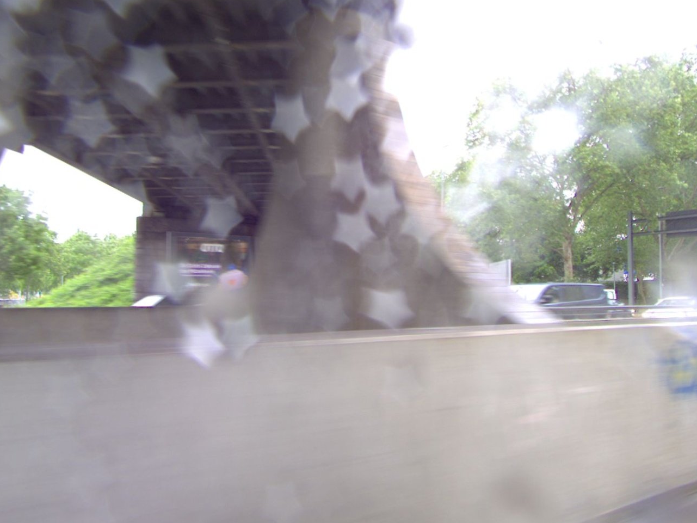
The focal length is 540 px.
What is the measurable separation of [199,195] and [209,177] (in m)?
5.94

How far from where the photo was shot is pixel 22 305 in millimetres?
8220

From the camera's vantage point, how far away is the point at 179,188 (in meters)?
21.7

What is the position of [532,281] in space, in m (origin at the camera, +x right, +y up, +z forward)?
(19.65, -2.11, 60.32)

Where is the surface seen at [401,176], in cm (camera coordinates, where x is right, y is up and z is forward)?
(55, 89, 592)

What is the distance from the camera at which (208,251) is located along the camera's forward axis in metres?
23.3

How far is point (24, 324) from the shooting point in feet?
25.8

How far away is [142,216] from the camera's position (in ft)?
72.1

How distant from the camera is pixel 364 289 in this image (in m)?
6.12

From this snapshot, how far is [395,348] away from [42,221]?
1311 inches

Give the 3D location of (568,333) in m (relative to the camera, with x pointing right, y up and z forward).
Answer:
(6.60, -2.10, 17.00)

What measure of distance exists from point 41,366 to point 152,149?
8.15m

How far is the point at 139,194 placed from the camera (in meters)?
20.6

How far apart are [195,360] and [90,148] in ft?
29.1

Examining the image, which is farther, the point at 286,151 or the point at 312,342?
the point at 286,151

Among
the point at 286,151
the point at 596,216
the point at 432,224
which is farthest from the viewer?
the point at 596,216

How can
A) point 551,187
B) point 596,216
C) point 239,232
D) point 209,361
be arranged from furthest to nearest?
point 596,216 > point 551,187 > point 239,232 > point 209,361

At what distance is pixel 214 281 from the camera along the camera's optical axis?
2347 cm

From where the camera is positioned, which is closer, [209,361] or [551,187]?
[209,361]

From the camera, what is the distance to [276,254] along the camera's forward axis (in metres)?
7.71

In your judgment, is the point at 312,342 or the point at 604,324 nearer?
the point at 312,342

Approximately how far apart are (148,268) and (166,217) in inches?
88.9

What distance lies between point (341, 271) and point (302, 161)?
144cm
